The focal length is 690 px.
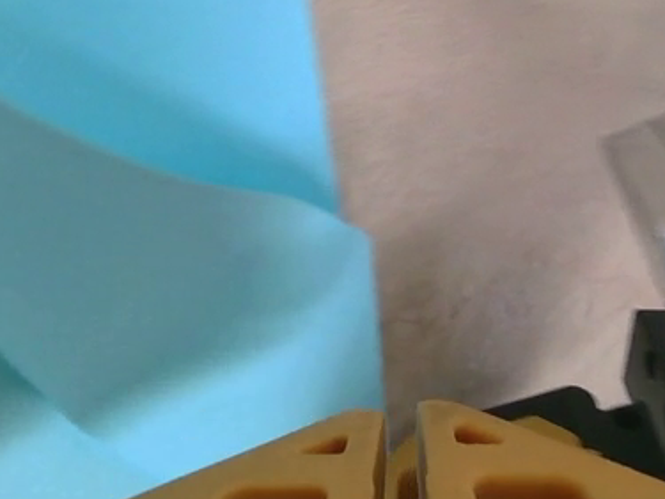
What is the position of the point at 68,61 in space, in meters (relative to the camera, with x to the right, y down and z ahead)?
(-0.033, -0.024, 0.087)

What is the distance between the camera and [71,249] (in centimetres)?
9.5

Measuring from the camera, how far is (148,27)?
93 mm

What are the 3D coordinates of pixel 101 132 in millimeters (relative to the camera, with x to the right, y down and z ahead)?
(-31, -16, 93)

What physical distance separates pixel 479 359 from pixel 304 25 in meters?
0.109

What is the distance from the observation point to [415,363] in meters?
0.164

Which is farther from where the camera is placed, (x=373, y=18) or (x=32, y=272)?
(x=373, y=18)

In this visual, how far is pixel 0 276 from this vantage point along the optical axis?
90mm

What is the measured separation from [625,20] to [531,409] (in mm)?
115

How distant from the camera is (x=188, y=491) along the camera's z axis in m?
0.073

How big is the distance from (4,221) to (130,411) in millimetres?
34

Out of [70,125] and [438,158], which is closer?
[70,125]

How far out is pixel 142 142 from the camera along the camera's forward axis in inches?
3.86

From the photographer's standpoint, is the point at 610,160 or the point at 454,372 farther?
the point at 454,372

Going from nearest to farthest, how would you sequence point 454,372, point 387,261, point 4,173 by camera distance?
point 4,173 → point 387,261 → point 454,372

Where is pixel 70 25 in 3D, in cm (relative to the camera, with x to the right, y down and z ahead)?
(-3.2, -2.8, 8.6)

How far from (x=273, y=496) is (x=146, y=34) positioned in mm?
60

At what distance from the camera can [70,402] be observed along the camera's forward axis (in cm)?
10.0

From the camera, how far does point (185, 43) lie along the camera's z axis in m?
0.097

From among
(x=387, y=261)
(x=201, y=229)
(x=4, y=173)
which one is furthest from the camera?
(x=387, y=261)

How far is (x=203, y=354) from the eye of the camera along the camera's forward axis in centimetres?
11.1

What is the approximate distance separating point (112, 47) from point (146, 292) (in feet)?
0.114

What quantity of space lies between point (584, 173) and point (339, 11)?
0.112m
